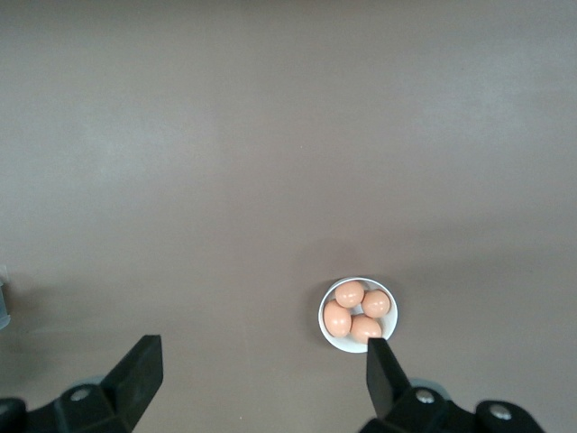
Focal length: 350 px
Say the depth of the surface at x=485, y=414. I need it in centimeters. About 9.5 cm
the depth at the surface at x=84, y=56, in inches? About 20.4 in
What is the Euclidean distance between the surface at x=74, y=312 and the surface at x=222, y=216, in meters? About 0.299 m
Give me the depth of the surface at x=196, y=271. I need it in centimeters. About 56.0 cm
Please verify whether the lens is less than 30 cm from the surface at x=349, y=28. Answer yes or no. No
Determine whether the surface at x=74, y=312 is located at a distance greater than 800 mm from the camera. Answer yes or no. No
